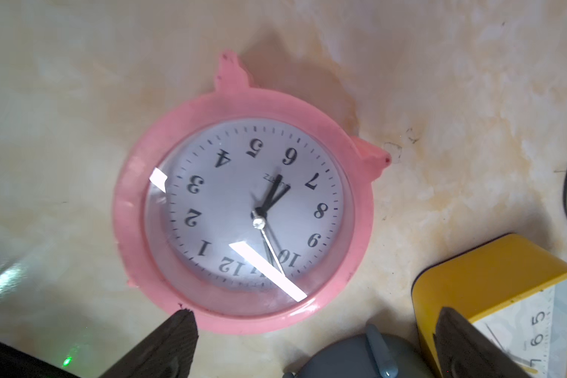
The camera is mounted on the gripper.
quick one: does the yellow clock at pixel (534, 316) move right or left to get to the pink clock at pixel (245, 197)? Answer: left
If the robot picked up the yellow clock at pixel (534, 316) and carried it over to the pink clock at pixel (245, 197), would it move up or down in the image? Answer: up
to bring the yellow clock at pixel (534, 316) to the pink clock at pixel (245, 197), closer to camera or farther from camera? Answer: closer
